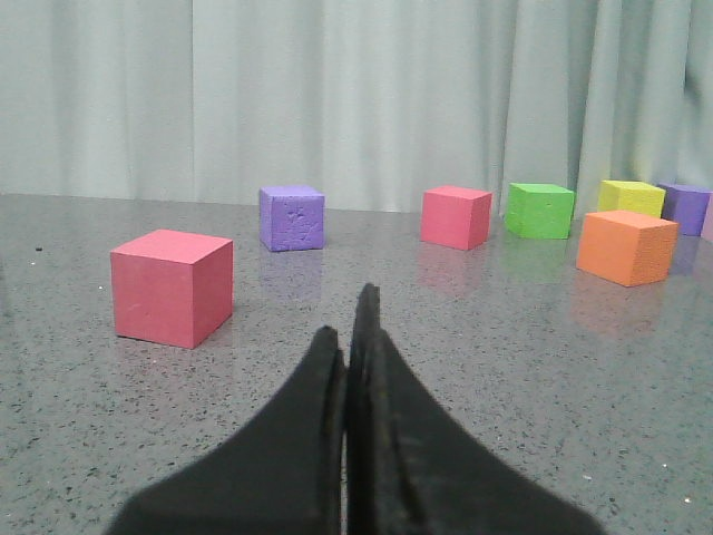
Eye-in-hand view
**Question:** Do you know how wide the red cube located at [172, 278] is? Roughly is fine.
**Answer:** approximately 80 millimeters

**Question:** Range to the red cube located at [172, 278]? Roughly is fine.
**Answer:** approximately 352 millimeters

